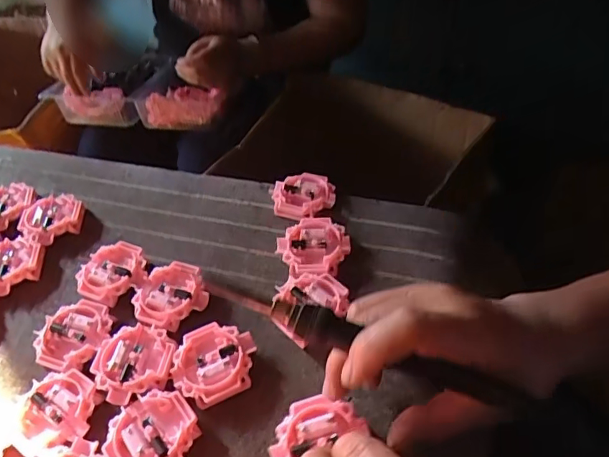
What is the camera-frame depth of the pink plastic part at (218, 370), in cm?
33.0
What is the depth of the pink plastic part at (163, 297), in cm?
37.0
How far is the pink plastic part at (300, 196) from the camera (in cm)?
42.4
